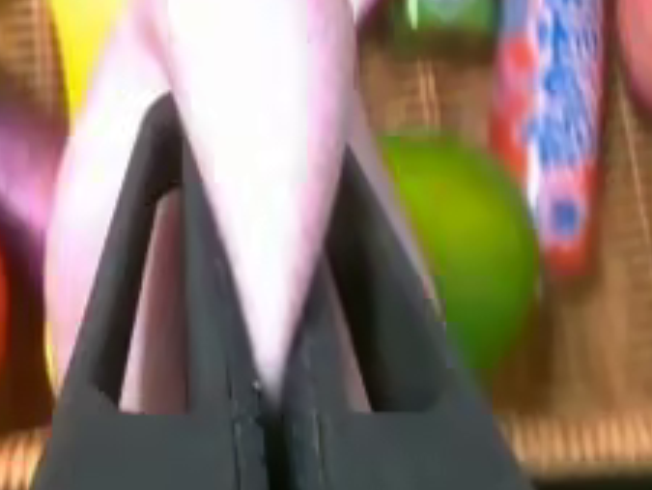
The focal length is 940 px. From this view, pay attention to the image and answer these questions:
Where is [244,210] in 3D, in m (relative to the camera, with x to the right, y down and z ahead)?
(-0.008, -0.003, 0.091)

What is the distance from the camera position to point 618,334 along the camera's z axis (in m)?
0.283

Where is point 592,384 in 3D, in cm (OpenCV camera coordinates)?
(7.1, 3.7, 27.9)

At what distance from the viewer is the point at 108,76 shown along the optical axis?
125mm

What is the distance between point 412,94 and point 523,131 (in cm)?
3.9

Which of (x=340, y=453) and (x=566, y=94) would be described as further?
(x=566, y=94)

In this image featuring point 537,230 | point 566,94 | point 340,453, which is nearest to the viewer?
point 340,453

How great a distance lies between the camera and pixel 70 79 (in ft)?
0.813

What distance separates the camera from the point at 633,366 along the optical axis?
282mm

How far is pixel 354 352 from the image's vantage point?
0.094 m

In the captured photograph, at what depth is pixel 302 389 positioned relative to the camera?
0.084 m

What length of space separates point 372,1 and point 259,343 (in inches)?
7.35

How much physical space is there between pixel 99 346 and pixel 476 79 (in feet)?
0.733

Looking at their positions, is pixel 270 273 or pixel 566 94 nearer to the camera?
pixel 270 273

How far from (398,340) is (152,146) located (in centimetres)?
3.6

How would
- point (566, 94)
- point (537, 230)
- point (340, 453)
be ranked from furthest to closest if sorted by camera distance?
point (566, 94) > point (537, 230) > point (340, 453)

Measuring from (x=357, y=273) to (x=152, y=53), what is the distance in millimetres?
41

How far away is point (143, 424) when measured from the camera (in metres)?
0.078

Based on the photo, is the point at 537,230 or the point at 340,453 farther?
the point at 537,230

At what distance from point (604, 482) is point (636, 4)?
0.129 m

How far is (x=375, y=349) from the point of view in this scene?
9.3 cm

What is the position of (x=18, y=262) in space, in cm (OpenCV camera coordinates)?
(-7.8, 0.5, 23.3)

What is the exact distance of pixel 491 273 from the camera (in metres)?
0.219
